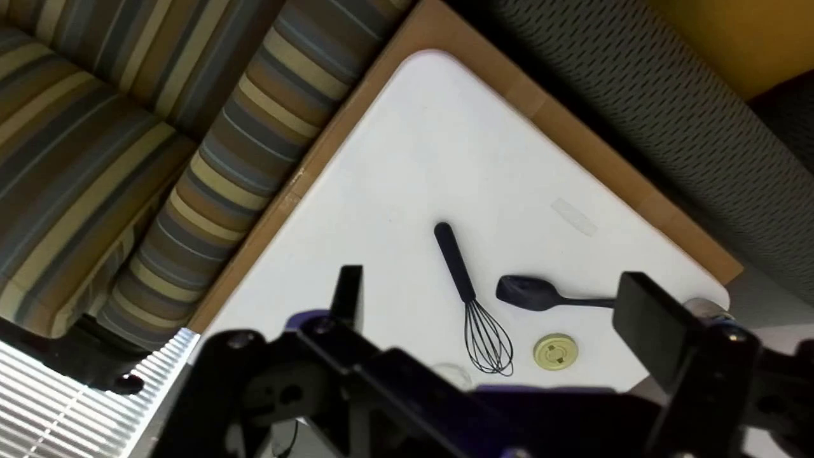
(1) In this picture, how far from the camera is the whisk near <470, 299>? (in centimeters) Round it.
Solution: Estimated at 66 cm.
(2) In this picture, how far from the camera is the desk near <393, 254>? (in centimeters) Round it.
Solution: Estimated at 66 cm.
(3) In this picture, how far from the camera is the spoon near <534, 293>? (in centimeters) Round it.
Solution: Estimated at 66 cm.
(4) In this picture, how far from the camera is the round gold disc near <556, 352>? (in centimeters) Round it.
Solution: Estimated at 72 cm.
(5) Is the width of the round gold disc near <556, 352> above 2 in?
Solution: Yes.
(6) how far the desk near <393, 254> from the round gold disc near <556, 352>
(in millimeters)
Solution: My estimate is 297 mm.
